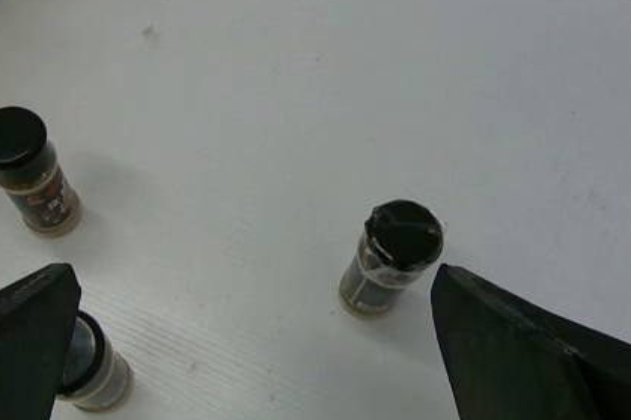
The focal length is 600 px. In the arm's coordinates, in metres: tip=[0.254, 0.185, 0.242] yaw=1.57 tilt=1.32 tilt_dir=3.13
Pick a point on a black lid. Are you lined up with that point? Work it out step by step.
Black lid: at (9, 136)
Where the gripper would land if lowered vertically: (238, 403)
Gap right in the picture ≈ -0.129 m
Gap up in the picture ≈ 0.126 m
Picture right, in the arm's axes = (cos(yaw), sin(yaw)) = (cos(1.57), sin(1.57)) = (0.001, 1.000)
Picture up, in the arm's axes = (-sin(yaw), cos(yaw)) = (-1.000, 0.001)
Move = gap right × picture right + gap up × picture up = -0.129 × (0.001, 1.000) + 0.126 × (-1.000, 0.001) = (-0.126, -0.129) m
Goal = tip + move = (0.254, 0.185) + (-0.126, -0.129) = (0.128, 0.056) m
Length of the move = √((-0.126)² + (-0.129)²) = 0.180 m
Lined up (within 0.02 m)? 0.180 ≥ 0.02, so no
